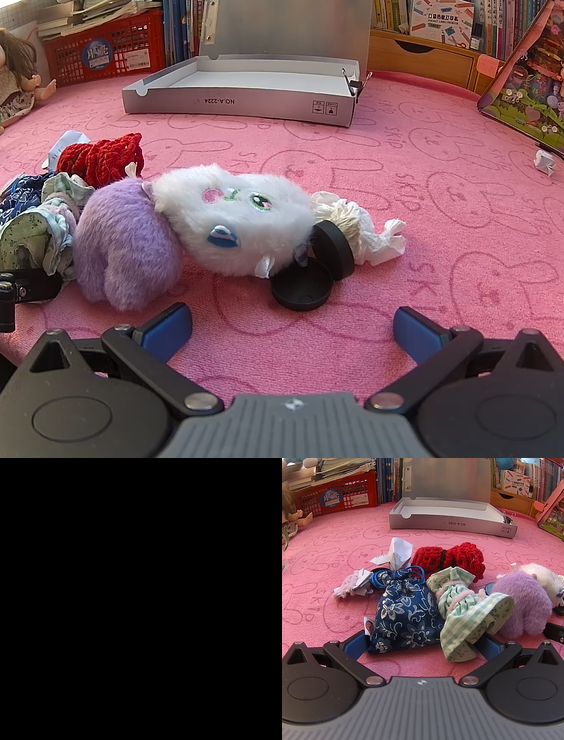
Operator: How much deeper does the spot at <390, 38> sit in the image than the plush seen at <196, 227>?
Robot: Estimated 34.0 centimetres.
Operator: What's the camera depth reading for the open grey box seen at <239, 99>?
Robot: Approximately 33.6 centimetres.
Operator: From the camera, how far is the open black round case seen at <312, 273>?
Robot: Estimated at 17.1 centimetres.
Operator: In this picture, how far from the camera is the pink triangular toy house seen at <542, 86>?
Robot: It's roughly 32.8 centimetres from the lens.
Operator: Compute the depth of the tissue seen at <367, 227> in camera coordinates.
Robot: Roughly 17.6 centimetres from the viewpoint.
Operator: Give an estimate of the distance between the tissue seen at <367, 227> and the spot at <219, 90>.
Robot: Best guess: 25.3 centimetres.
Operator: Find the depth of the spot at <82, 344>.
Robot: Maybe 7.9 centimetres.
